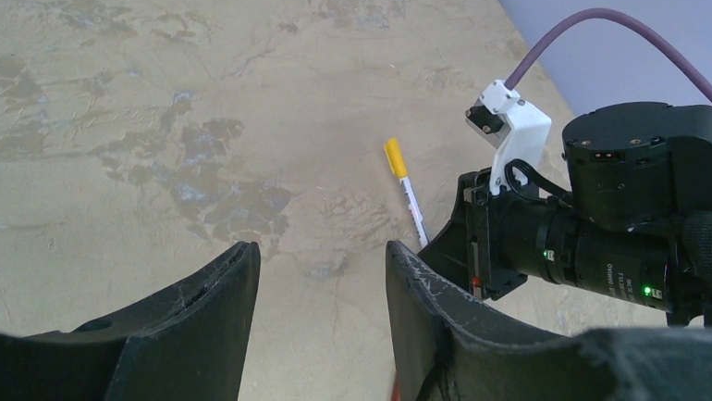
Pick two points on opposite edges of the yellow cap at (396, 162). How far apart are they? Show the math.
True span ≈ 4.3 cm
Edge pixels: (389, 140), (401, 178)
Span in the image = √((401 − 389)² + (178 − 140)²) = 40 px
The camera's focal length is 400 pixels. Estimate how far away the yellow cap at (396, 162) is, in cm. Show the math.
Distance = focal length × true span ÷ span in the image = 400 × 4.3 ÷ 40 = 43.0 cm
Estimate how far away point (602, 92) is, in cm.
60.1
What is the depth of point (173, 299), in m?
0.09
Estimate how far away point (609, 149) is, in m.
0.20
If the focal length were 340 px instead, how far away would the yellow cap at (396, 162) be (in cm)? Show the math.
Distance = focal length × true span ÷ span in the image = 340 × 4.3 ÷ 40 = 36.5 cm
